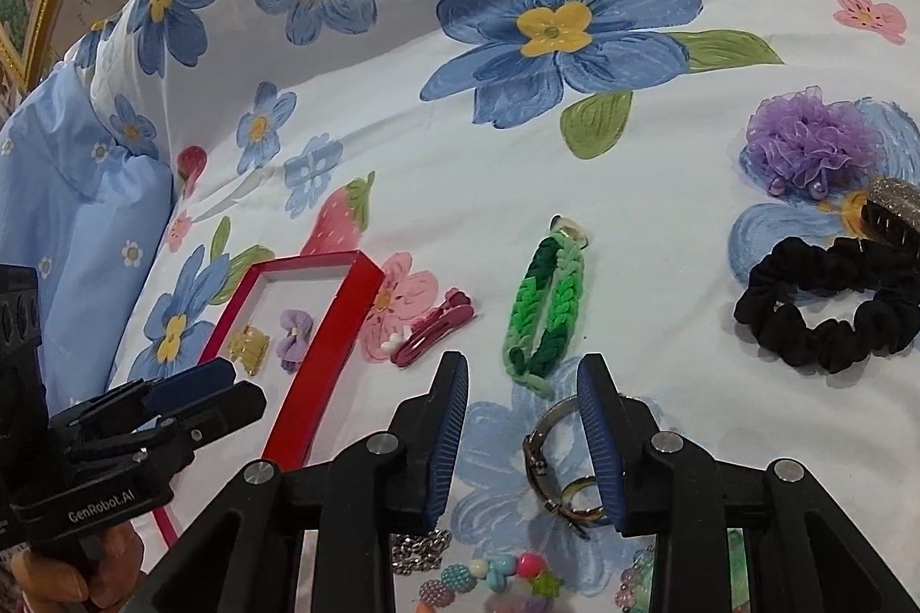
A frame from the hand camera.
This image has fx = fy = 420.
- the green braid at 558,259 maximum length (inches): 3.2
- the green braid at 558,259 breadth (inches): 1.3
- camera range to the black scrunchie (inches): 5.9
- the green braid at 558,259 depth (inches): 8.6
